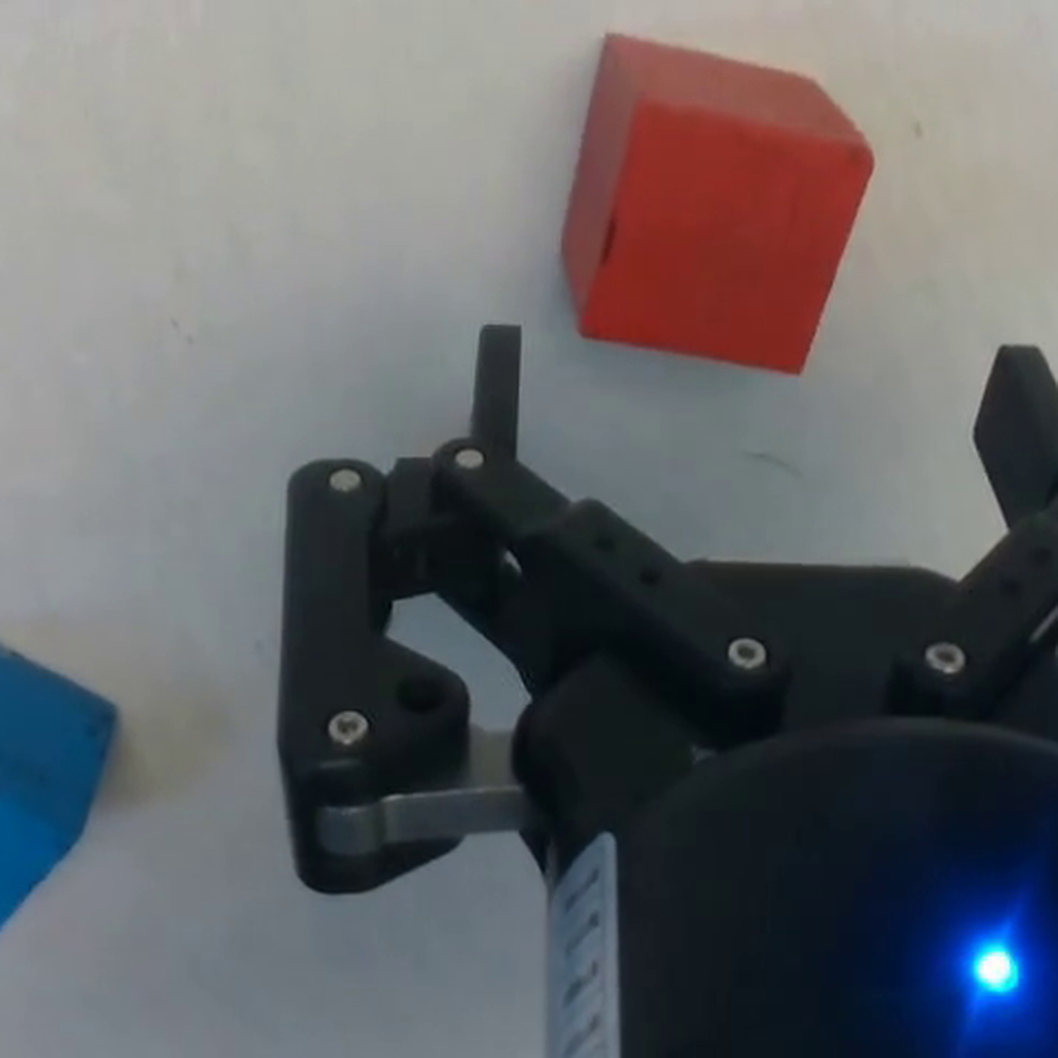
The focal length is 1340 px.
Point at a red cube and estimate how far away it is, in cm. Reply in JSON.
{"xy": [712, 202], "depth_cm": 26.2}
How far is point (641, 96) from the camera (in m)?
0.251
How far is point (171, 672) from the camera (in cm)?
37.1
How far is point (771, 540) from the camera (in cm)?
36.9
